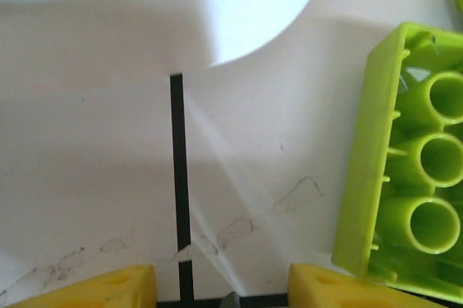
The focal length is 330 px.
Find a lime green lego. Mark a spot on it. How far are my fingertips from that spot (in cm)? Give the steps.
Where the fingertips would meet: pixel (219, 278), depth ≈ 9.4 cm
Lime green lego: pixel (410, 231), depth ≈ 7.6 cm
Forward = object depth − fingertip depth = 7.6 − 9.4 = -1.8 cm
Right of the fingertips ≈ 4.4 cm
Down from the fingertips ≈ -1.7 cm
Total distance = √(forward² + right² + down²) = √((-1.8)² + 4.4² + (-1.7)²) = 5.0 cm
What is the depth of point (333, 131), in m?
0.100
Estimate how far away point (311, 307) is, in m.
0.072
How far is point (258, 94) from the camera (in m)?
0.101
